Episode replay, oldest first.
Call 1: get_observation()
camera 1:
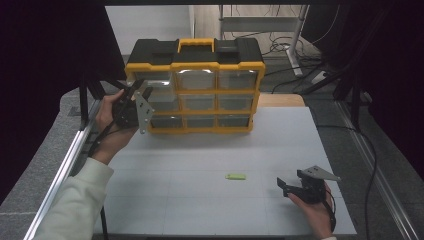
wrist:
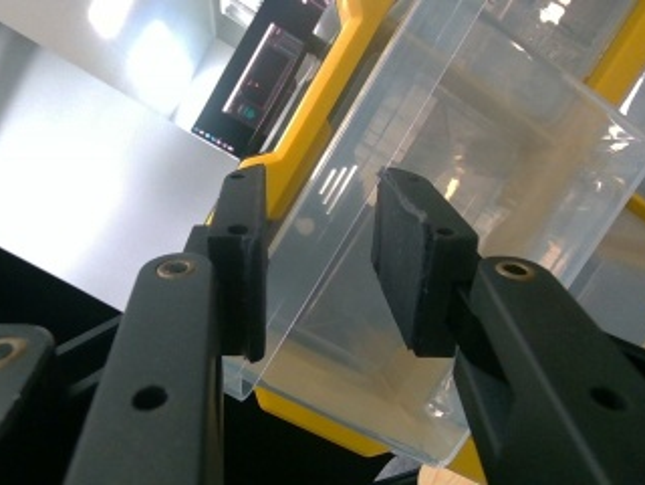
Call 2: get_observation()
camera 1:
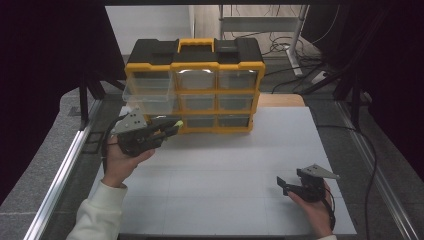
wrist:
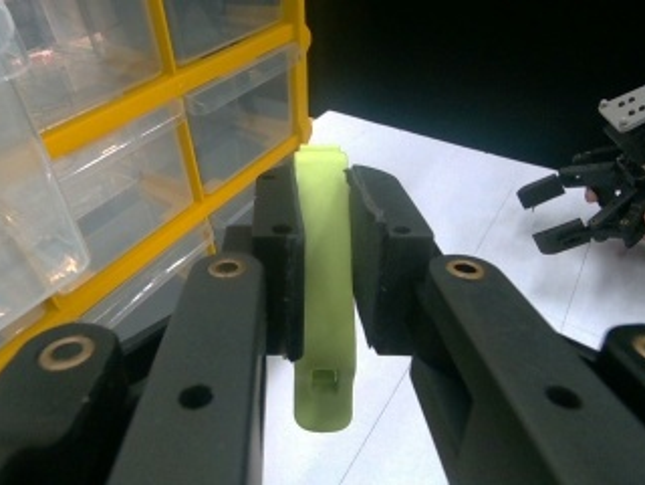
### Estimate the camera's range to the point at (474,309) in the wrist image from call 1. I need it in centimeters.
8.2

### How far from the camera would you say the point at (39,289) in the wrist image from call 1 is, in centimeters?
102.4

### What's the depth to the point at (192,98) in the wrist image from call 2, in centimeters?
27.1

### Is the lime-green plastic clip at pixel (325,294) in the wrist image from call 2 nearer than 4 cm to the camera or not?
no

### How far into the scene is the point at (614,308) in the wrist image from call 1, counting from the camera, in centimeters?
19.7

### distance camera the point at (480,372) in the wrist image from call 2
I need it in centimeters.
6.1

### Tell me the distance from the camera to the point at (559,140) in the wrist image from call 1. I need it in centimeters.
16.0

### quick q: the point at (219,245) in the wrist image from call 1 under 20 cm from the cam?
yes

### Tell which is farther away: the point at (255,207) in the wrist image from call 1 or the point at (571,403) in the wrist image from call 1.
point at (255,207) in the wrist image from call 1

